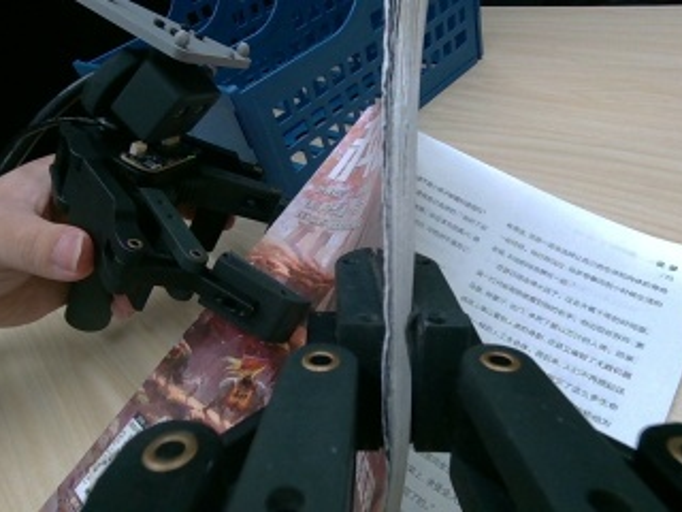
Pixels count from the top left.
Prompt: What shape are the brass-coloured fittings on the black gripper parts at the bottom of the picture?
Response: They are round, like rings.

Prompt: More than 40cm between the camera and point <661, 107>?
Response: No.

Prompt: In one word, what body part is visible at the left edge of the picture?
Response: Hand

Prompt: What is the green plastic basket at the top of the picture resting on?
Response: The basket is blue, not green, and it is resting on a light wooden-looking table.

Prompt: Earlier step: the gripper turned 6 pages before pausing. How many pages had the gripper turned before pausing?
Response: The gripper had turned 6 pages before pausing.

